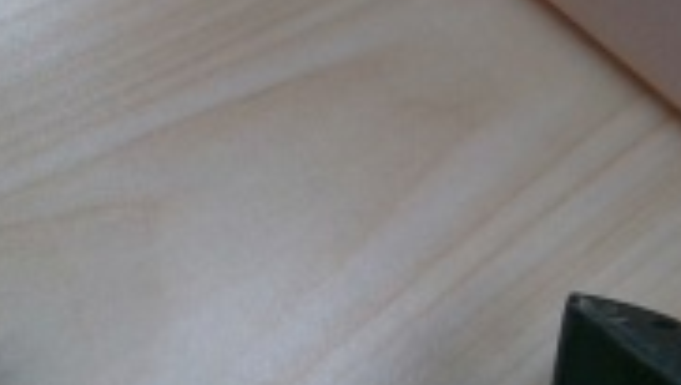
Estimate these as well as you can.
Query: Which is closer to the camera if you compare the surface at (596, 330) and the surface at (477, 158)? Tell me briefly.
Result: Closer: the surface at (596, 330)
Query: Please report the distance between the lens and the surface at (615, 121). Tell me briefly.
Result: About 14.6 centimeters from the camera.
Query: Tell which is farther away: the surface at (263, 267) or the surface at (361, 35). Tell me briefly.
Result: It's the surface at (361, 35).
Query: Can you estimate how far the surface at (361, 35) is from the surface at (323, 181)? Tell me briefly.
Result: My estimate is 3.1 centimeters.
